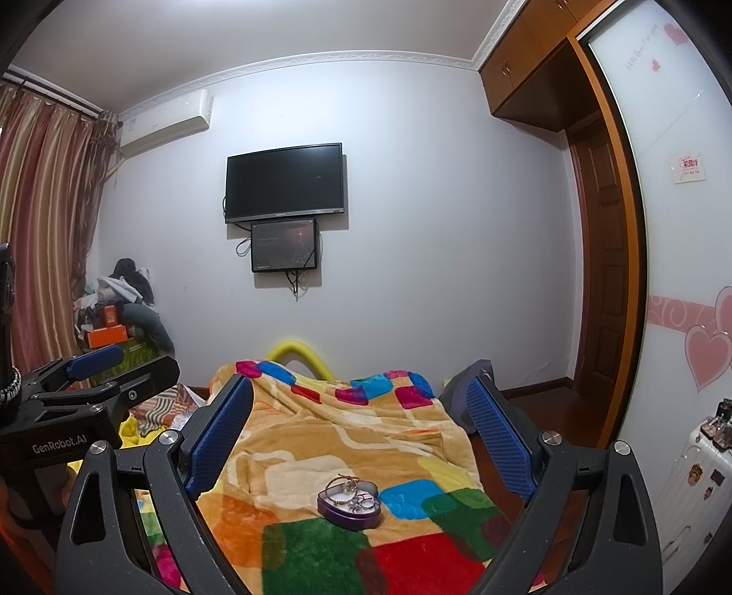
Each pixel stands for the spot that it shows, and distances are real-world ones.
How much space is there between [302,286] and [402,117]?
1.253 m

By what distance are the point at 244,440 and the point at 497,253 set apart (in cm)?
169.3

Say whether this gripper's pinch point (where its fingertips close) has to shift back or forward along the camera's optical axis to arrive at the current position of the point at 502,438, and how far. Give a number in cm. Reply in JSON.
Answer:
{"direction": "back", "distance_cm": 3.4}

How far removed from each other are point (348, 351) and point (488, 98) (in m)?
2.019

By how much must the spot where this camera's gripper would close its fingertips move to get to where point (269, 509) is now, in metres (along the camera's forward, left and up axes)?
(0.221, 0.140, -0.296)

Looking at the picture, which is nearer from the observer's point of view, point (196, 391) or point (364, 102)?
point (196, 391)

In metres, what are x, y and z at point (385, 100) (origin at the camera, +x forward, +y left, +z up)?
(1.499, -0.193, 1.319)

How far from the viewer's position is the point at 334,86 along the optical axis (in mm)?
1481

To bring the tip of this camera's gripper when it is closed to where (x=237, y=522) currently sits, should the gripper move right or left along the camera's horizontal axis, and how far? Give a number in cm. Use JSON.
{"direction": "left", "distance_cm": 17.1}

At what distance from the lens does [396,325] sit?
1669 mm

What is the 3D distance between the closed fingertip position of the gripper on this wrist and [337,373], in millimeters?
1626

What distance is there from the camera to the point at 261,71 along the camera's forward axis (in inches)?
57.00

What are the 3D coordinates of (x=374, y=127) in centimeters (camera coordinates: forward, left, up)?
(152.4, -11.3, 108.9)

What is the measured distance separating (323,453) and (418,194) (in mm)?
1491

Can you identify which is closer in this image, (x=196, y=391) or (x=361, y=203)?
(x=196, y=391)

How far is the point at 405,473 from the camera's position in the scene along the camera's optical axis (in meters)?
0.449

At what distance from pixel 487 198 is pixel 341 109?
3.585 ft

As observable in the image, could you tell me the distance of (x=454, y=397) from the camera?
147.8 cm

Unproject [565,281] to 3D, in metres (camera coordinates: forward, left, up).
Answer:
(1.652, -1.530, 0.153)

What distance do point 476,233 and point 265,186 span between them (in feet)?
4.271

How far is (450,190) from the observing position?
5.166 feet

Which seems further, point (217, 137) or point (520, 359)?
point (520, 359)

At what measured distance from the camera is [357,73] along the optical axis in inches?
57.84

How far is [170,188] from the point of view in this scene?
1544mm

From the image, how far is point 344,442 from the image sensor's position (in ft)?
1.824
